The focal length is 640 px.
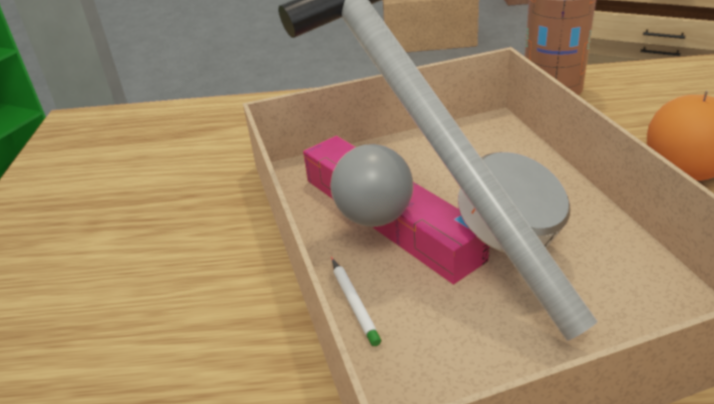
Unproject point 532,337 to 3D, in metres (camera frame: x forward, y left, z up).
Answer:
(0.462, -0.127, -0.099)

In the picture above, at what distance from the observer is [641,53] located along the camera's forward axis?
217.0 centimetres

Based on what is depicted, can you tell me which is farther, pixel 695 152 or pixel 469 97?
pixel 469 97

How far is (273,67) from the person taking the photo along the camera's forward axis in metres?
2.88

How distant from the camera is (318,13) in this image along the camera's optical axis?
0.49m

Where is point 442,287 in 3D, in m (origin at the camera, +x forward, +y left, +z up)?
(0.510, -0.068, -0.069)

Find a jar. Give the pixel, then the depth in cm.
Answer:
[561,21], 68.1 cm

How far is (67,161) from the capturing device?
0.72m

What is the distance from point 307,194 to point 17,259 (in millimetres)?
269

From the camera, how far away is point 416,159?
0.67 metres

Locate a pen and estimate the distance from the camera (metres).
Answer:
(356, 305), 0.490 metres

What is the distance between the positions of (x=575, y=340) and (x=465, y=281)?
3.83 inches

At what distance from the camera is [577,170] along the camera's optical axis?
2.050 ft

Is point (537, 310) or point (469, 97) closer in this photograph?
point (537, 310)

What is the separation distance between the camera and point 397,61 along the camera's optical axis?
483 millimetres

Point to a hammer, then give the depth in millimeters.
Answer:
[439,129], 467 millimeters

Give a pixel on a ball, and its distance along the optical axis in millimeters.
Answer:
(372,185), 483 millimeters

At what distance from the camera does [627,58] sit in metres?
2.28

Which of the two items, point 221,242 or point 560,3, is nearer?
point 221,242

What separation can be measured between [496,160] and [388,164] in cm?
8.9

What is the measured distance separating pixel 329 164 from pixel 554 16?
30.1cm
